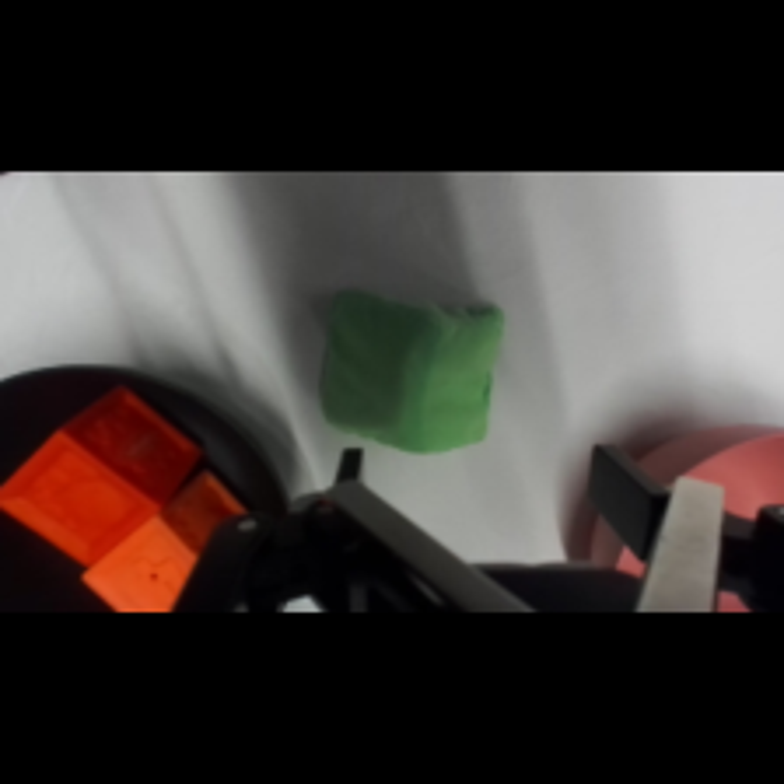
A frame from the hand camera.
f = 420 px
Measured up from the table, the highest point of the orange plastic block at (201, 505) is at 5.4 centimeters.
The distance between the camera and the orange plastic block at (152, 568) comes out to 20.5 centimeters.
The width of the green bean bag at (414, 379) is 9.0 centimeters.
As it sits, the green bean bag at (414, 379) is 4.5 centimeters tall.
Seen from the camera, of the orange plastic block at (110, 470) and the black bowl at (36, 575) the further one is the black bowl.
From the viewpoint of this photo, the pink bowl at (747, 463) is 26.2 centimeters away.
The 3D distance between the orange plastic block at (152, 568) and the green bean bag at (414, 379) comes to 15.7 centimeters.
